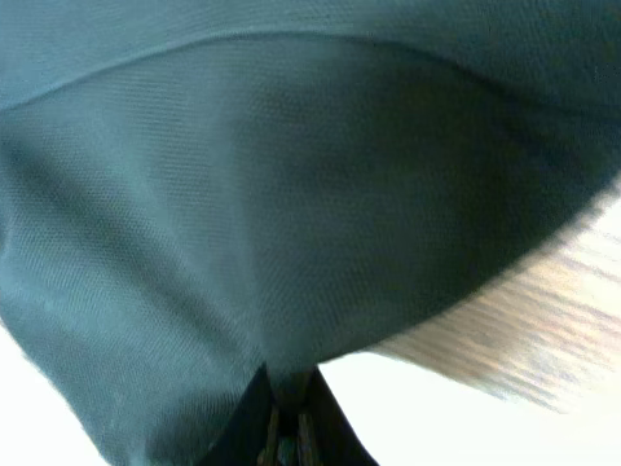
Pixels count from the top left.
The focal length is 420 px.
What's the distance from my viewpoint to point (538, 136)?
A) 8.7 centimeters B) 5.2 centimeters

A)

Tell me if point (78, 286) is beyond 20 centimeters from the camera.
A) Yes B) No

B)

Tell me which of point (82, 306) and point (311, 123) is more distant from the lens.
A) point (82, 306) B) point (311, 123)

A)

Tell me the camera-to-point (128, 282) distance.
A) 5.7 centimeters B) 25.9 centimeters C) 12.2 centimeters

C)

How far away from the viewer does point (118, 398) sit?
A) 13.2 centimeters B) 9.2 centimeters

A)

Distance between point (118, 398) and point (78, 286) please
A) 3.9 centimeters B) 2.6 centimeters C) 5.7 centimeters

A)

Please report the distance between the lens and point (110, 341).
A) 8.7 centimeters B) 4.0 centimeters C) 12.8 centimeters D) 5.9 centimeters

C)

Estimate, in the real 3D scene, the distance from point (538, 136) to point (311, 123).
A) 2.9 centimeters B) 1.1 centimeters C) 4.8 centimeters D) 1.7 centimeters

C)

